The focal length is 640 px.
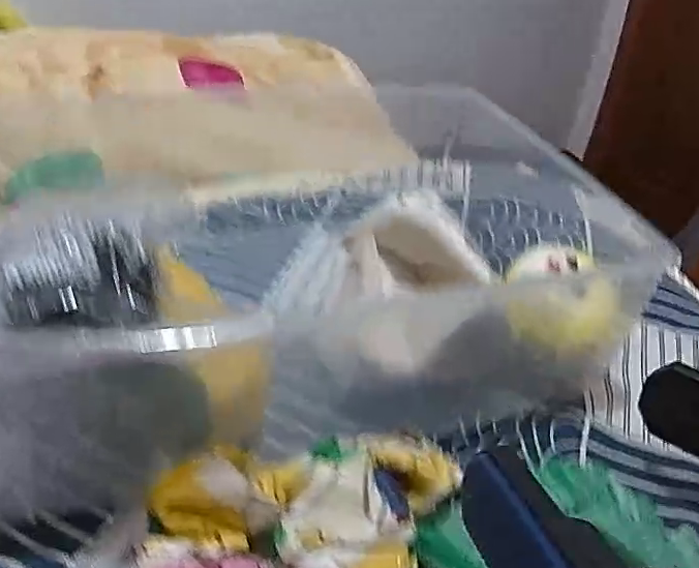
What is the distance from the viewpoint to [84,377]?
0.137m

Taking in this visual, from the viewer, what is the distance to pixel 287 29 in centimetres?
161.8

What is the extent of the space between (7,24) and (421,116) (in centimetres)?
130.6

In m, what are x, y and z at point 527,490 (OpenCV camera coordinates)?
(0.031, 0.034, 0.099)

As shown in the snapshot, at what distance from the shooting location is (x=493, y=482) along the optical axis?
104 mm

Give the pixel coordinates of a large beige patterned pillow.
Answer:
(128, 80)

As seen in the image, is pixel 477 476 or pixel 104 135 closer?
pixel 477 476

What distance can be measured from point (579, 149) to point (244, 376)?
8.386ft

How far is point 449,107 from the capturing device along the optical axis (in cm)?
33.4

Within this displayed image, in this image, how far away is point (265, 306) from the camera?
0.890 ft

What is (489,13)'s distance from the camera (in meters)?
1.898

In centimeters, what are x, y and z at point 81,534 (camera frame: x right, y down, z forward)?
(-7.9, 7.8, 17.1)

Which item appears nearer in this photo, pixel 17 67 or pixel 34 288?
pixel 34 288

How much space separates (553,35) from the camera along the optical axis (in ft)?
6.830

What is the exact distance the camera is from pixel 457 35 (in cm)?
189.2

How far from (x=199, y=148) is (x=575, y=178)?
0.175 metres

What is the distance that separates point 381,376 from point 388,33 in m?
1.758

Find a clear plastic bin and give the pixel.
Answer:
(574, 187)

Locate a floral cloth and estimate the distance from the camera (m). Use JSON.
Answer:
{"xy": [293, 558], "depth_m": 0.141}

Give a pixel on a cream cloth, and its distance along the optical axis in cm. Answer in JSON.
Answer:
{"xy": [406, 249], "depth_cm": 23.2}

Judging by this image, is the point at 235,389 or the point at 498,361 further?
the point at 498,361
